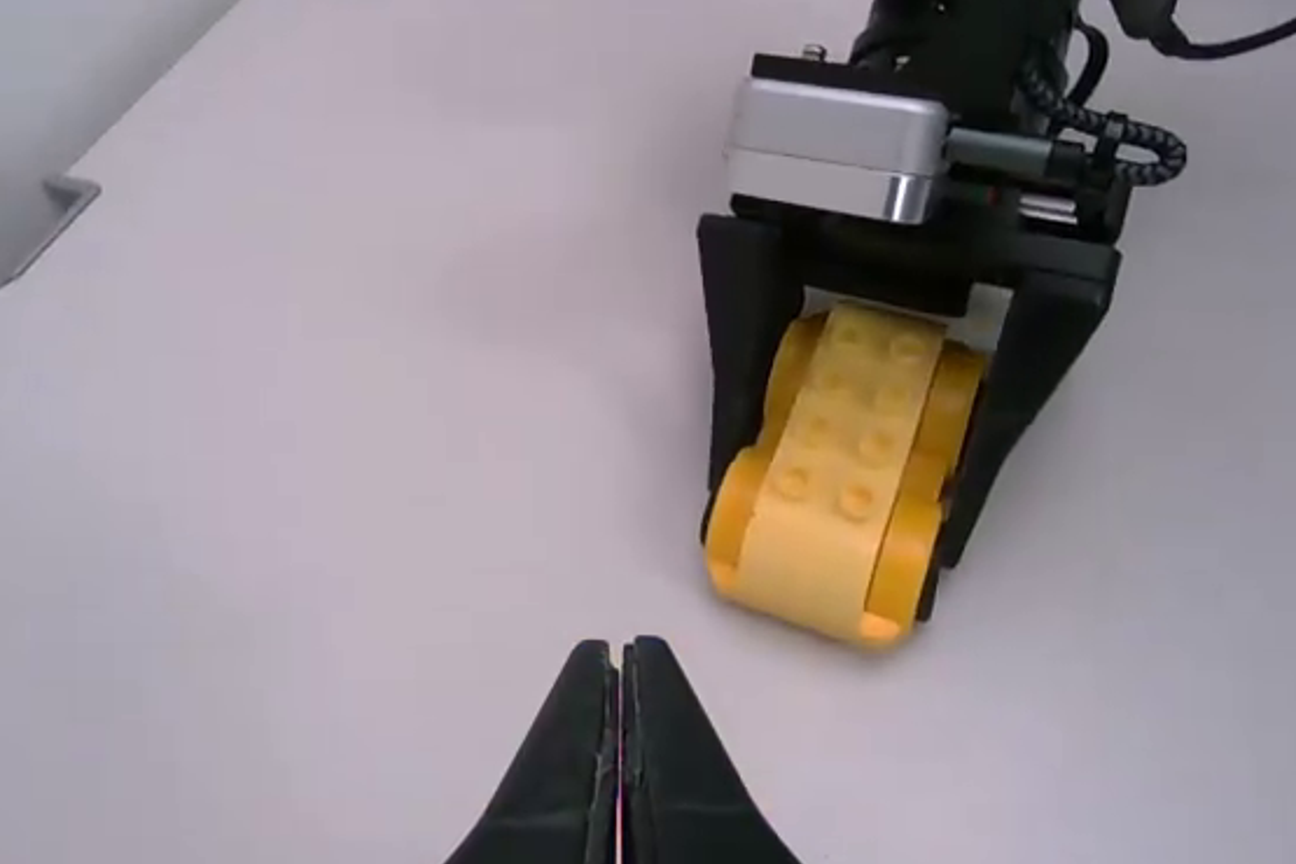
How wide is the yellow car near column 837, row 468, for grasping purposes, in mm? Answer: The yellow car near column 837, row 468: about 51 millimetres.
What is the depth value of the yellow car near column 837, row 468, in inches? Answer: Roughly 9.1 inches from the viewpoint.
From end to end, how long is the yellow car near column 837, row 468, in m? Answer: Estimated 0.089 metres.
